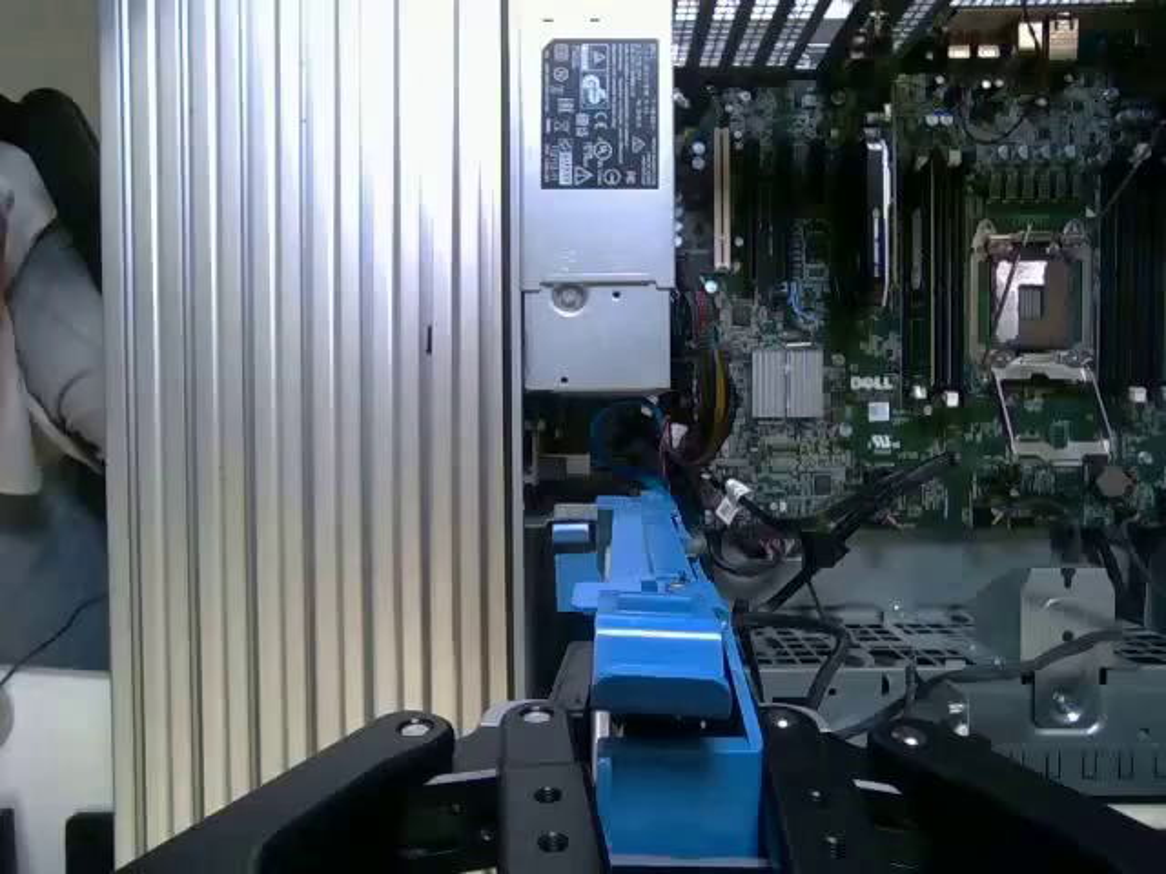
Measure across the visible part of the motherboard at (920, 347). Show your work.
Actual size ≈ 27.7 cm
Edge pixels: (918, 75), (922, 527)
Apparent size = √((922 − 918)² + (527 − 75)²) = 452 px
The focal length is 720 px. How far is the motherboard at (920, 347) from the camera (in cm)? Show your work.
Distance from the camera = focal length × actual size ÷ apparent size = 720 × 27.7 ÷ 452 = 44.1 cm
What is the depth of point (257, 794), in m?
0.090
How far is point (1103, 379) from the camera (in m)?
0.443
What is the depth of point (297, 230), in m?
0.473
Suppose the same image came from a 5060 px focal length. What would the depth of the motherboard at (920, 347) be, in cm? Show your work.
Distance from the camera = focal length × actual size ÷ apparent size = 5060 × 27.7 ÷ 452 = 310.1 cm
